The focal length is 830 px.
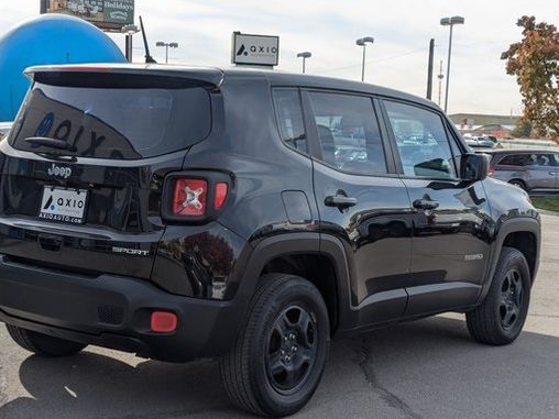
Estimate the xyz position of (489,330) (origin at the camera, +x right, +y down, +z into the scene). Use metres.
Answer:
(1.59, 0.92, 6.32)

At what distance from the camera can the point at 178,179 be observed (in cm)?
398

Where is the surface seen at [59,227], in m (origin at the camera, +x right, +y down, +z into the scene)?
(-1.10, 0.09, 4.14)

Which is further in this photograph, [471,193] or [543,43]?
[543,43]

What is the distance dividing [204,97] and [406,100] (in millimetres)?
1918

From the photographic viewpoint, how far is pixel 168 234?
3.93 m

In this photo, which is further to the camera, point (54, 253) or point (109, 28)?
point (109, 28)

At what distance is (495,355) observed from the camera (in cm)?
618

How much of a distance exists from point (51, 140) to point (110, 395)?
1.47 metres

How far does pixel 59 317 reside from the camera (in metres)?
4.01

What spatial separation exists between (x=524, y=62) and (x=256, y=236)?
73.4 ft

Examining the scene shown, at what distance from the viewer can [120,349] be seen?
159 inches

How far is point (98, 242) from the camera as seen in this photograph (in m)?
3.99

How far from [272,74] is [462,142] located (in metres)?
2.07

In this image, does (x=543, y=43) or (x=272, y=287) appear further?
(x=543, y=43)

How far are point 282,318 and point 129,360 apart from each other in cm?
139

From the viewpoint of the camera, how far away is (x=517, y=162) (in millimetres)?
25216

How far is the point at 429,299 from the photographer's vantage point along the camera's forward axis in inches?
217

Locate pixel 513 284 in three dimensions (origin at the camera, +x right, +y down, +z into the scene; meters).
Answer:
(1.84, 0.59, 6.59)

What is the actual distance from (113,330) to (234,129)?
1.16 meters

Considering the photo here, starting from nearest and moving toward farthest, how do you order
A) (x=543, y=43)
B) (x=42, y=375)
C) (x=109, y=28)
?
1. (x=42, y=375)
2. (x=543, y=43)
3. (x=109, y=28)

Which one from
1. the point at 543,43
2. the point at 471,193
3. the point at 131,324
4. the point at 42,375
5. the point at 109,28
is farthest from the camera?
the point at 109,28

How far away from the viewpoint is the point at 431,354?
6.12m
